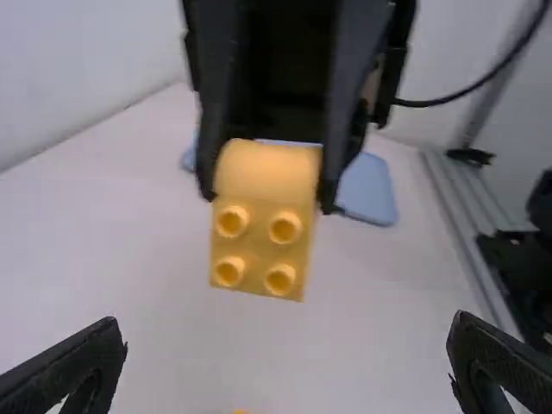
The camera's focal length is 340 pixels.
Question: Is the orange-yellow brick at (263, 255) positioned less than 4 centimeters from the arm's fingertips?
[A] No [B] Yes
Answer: B

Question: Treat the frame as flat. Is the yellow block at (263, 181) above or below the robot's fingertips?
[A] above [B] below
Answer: A

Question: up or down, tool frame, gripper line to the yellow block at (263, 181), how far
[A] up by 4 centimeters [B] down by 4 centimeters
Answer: A

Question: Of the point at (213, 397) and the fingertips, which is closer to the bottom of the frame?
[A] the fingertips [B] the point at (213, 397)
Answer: B

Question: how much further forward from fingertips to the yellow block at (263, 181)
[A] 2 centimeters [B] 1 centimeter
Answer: A

